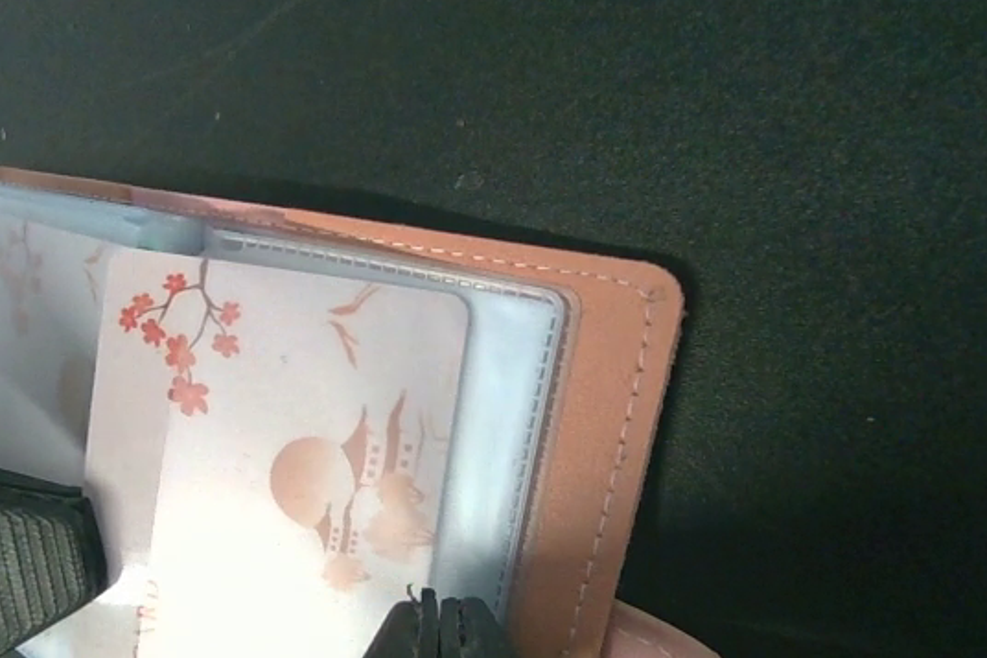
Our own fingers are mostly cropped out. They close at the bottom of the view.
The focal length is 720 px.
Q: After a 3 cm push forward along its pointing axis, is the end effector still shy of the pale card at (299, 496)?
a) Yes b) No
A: b) No
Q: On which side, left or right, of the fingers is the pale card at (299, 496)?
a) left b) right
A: a) left
